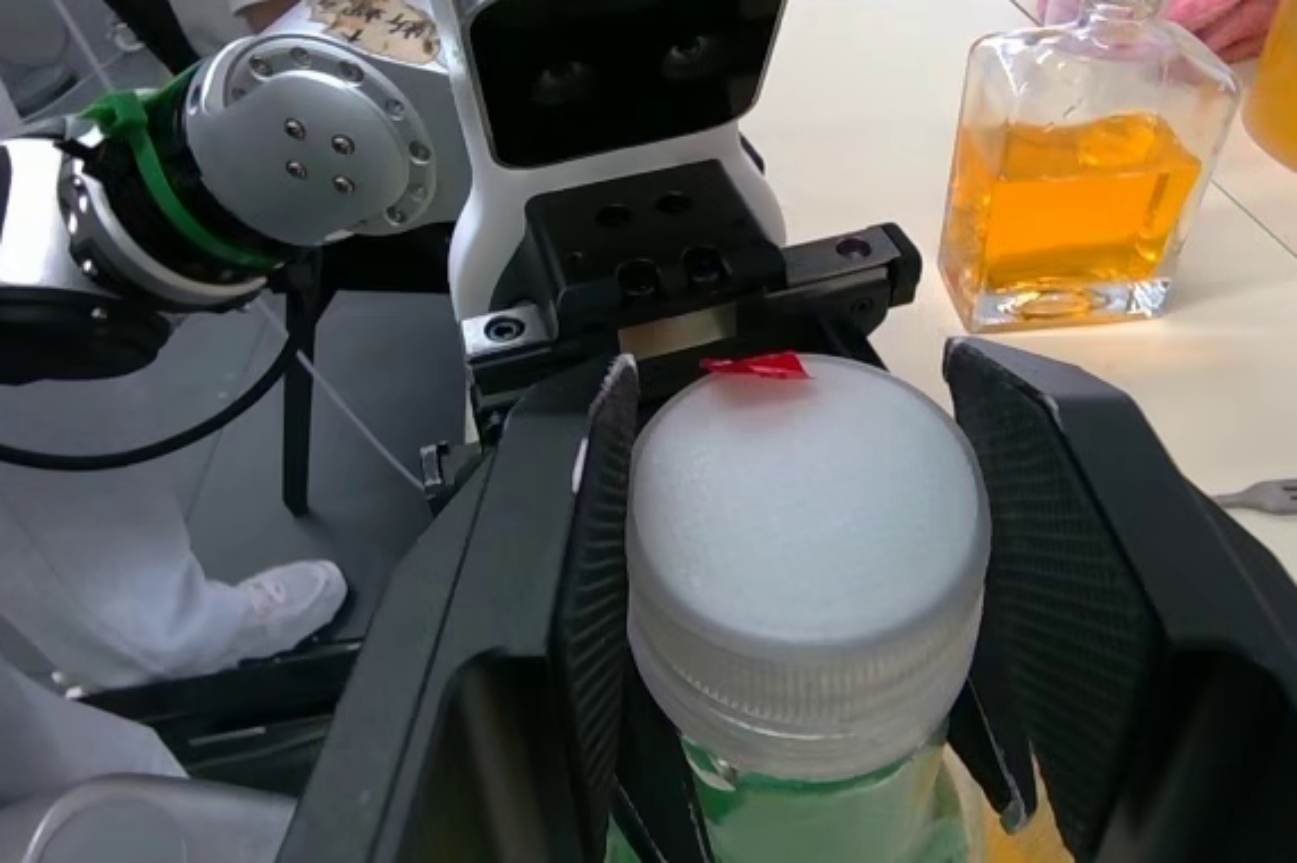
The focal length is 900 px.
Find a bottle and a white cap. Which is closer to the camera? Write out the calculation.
Bottle: at (1095, 119), depth ≈ 35.1 cm
White cap: at (812, 523), depth ≈ 8.6 cm
Comparison: 8.6 < 35.1
Closer to the camera: white cap
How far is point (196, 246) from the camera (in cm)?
25.9
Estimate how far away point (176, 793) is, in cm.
38.5
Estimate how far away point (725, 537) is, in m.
0.086
